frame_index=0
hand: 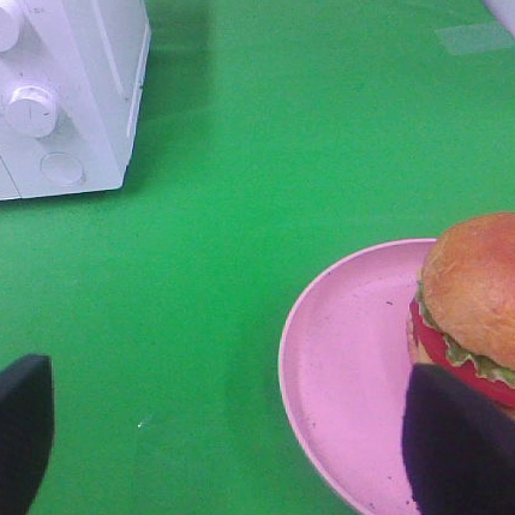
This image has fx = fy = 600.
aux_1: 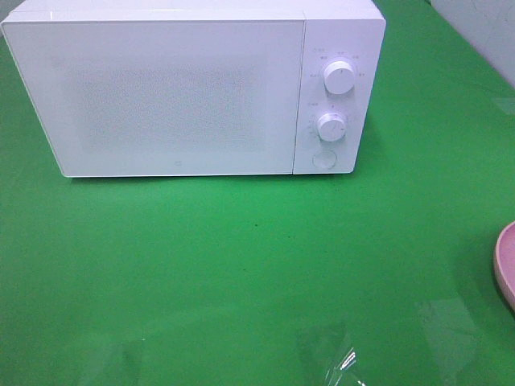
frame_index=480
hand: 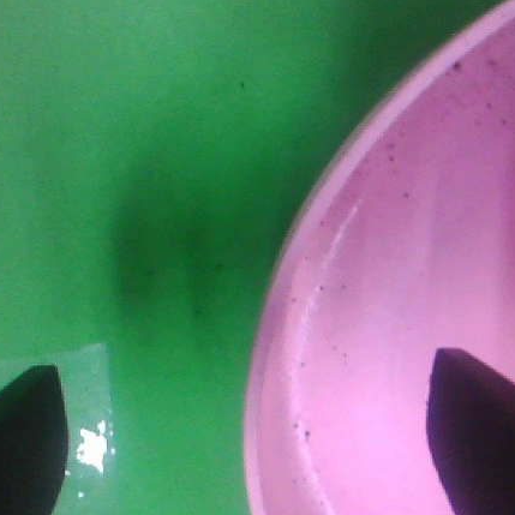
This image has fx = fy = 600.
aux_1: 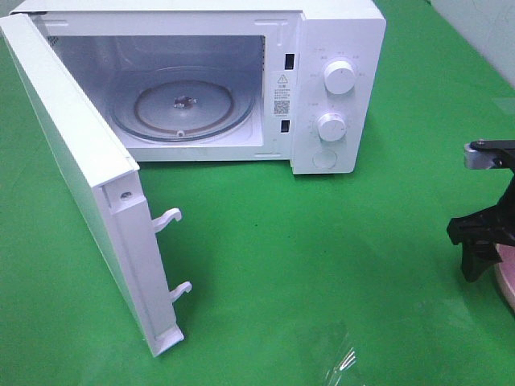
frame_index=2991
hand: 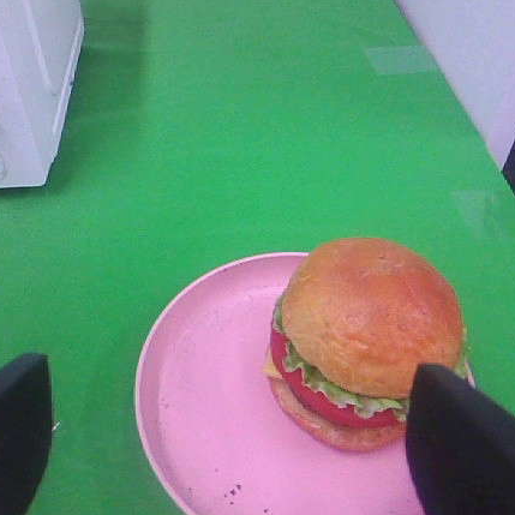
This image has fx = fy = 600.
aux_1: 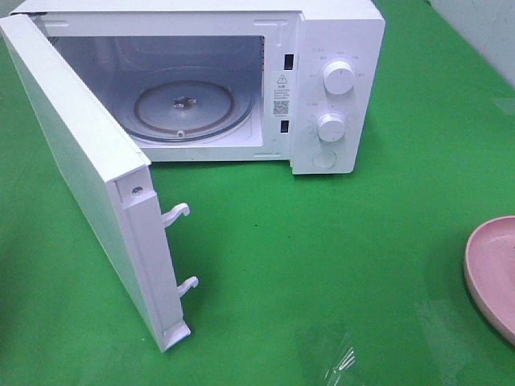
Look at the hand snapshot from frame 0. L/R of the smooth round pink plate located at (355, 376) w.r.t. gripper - right
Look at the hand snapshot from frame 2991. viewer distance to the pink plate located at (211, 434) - 35.9 centimeters
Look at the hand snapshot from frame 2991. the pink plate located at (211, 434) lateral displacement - 1.0 centimeters to the left
